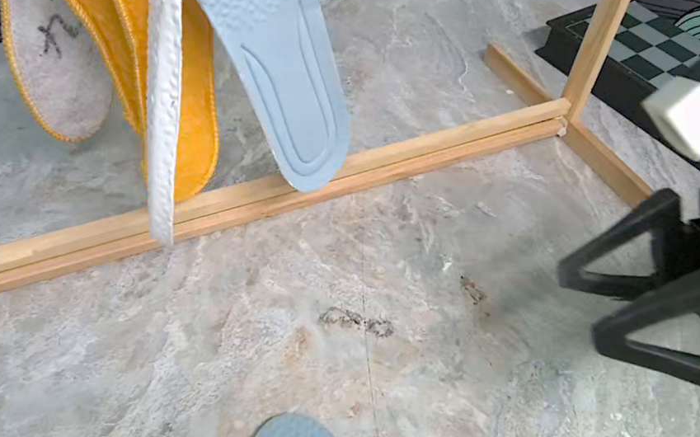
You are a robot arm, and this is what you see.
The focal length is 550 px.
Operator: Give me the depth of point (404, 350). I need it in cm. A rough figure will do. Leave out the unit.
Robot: 41
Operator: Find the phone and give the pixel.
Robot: Phone not found.
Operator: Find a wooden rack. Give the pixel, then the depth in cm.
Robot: (233, 206), 45cm
